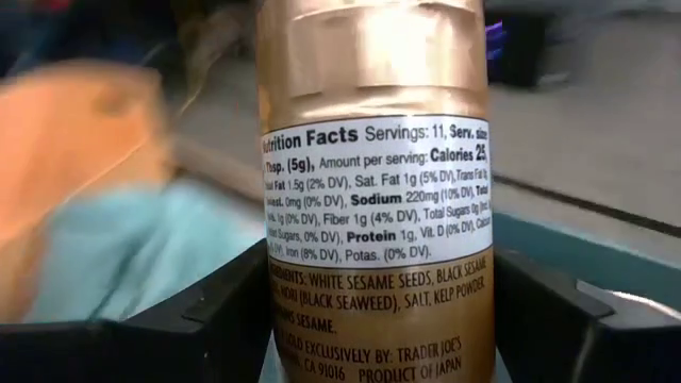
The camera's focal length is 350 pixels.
Operator: Quick one: depth of the round jar at (372, 192)?
a) 14 cm
b) 7 cm
Robot: b
Operator: dist the surface at (532, 143) to the surface at (234, 309)?
a) 217 cm
b) 122 cm
Robot: a
Operator: Which is farther out, the surface at (551, 353) or the surface at (576, 101)?
a) the surface at (576, 101)
b) the surface at (551, 353)
Robot: a
Operator: Tell which is farther away: the surface at (532, 143) or the surface at (505, 71).
a) the surface at (505, 71)
b) the surface at (532, 143)
Robot: a
Operator: Is the surface at (302, 321) further away from the camera than the surface at (657, 162)?
a) Yes
b) No
Robot: b
Operator: What depth does the camera see the surface at (234, 309) at?
a) 4 cm
b) 2 cm
c) 13 cm
d) 7 cm
Robot: d
